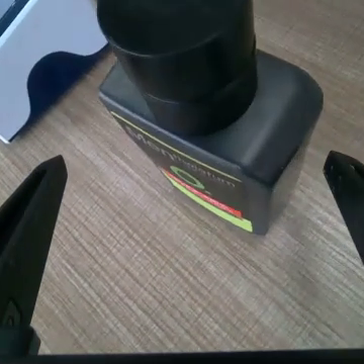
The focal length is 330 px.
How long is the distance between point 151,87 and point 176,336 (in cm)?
14.8

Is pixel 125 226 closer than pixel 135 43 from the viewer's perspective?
No

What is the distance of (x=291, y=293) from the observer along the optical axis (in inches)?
6.98

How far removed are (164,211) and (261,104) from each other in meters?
0.12

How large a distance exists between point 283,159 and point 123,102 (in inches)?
2.10

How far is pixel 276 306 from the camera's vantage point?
17.7 centimetres

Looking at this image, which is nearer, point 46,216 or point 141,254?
point 46,216

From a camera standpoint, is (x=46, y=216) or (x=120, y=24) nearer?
(x=120, y=24)

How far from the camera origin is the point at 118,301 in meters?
0.19

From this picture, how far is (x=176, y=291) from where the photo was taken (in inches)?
7.41

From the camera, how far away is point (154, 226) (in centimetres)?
20.3

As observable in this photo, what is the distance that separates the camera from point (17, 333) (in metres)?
0.06

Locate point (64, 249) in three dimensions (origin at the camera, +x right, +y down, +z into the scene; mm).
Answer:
(-76, 43, 208)

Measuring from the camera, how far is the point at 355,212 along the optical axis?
10.6cm

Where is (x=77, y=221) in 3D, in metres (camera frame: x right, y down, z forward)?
(-0.069, 0.026, 0.212)

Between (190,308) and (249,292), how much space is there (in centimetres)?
3.4

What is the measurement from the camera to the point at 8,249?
0.08 metres

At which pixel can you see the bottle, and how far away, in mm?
(211, 110), 89 mm
